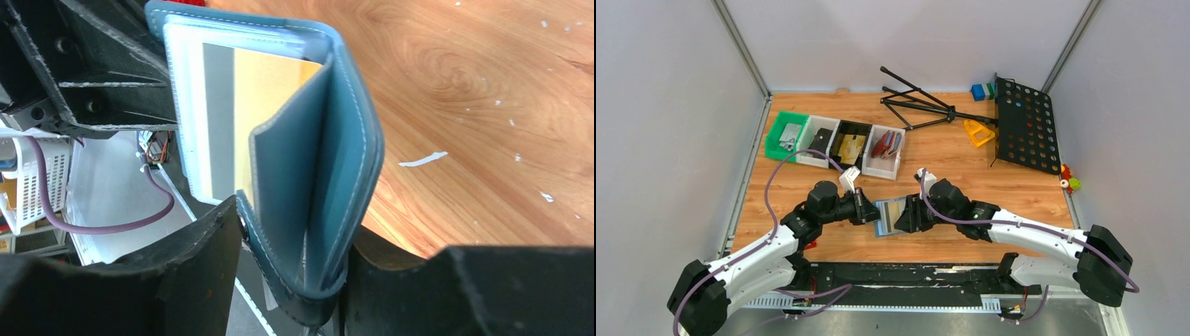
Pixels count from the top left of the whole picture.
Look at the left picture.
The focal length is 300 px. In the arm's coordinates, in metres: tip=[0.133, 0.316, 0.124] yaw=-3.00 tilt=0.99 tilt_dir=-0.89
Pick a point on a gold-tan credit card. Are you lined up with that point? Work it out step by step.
Gold-tan credit card: at (269, 91)
Spot straight below the gripper: (376, 180)
Gap right in the picture ≈ 0.007 m (as if seen from straight overhead; perspective puts the point's pixel left of the landing spot)
Gap up in the picture ≈ 0.051 m
Picture right, in the arm's axes = (cos(yaw), sin(yaw)) = (cos(-3.00), sin(-3.00)) = (-0.990, -0.141)
Picture up, in the arm's axes = (-sin(yaw), cos(yaw)) = (0.141, -0.990)
Move = gap right * picture right + gap up * picture up = 0.007 * (-0.990, -0.141) + 0.051 * (0.141, -0.990) = (0.000, -0.051) m
Target = tip + move = (0.133, 0.316) + (0.000, -0.051) = (0.133, 0.265) m
Distance to move = sqrt(0.000^2 + (-0.051)^2) = 0.051 m
Lined up (within 0.02 m)? 0.051 >= 0.02, so no
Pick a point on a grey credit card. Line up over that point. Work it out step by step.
Grey credit card: at (218, 119)
Spot straight below the gripper: (376, 180)
Gap right in the picture ≈ -0.016 m
Gap up in the picture ≈ 0.041 m
Picture right, in the arm's axes = (cos(yaw), sin(yaw)) = (cos(-3.00), sin(-3.00)) = (-0.990, -0.141)
Picture up, in the arm's axes = (-sin(yaw), cos(yaw)) = (0.141, -0.990)
Move = gap right * picture right + gap up * picture up = -0.016 * (-0.990, -0.141) + 0.041 * (0.141, -0.990) = (0.022, -0.038) m
Target = tip + move = (0.133, 0.316) + (0.022, -0.038) = (0.155, 0.278) m
Distance to move = sqrt(0.022^2 + (-0.038)^2) = 0.044 m
Lined up already (within 0.02 m)? 0.044 >= 0.02, so no
